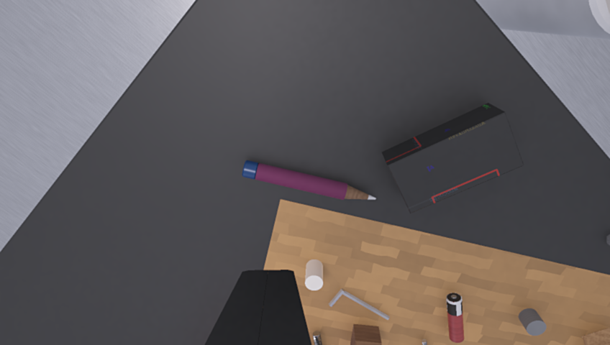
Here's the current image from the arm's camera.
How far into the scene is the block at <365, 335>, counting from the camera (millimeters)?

403mm

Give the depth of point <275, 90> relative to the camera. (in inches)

13.2in

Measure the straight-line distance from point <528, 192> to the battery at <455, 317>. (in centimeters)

13.6cm

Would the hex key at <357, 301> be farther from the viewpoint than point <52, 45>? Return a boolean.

False

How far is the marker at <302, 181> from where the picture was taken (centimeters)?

34.8cm

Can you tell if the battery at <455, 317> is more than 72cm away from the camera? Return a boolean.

False

